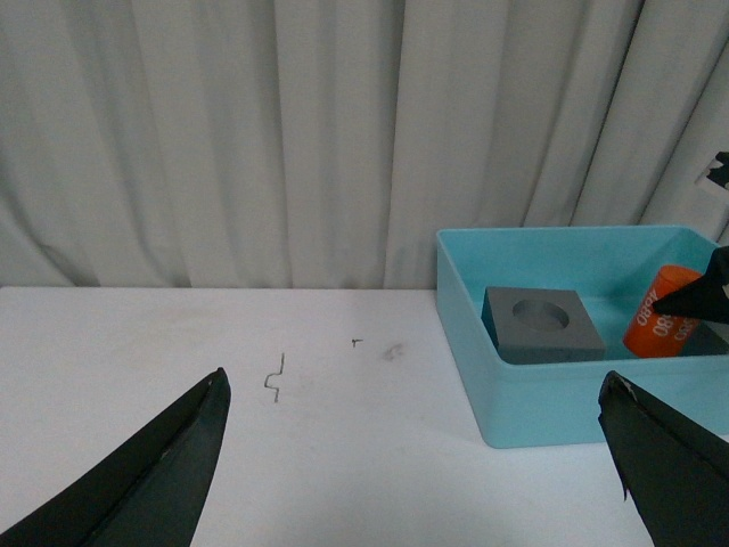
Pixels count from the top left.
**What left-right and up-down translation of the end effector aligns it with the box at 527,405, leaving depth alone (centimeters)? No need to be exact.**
12cm right and 19cm down

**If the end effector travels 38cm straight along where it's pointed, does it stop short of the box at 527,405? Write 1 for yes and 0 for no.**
0

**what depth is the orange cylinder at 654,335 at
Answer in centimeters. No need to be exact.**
Approximately 43cm

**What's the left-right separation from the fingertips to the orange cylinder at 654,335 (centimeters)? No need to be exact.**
27cm right

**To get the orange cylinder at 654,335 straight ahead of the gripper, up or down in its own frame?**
Down

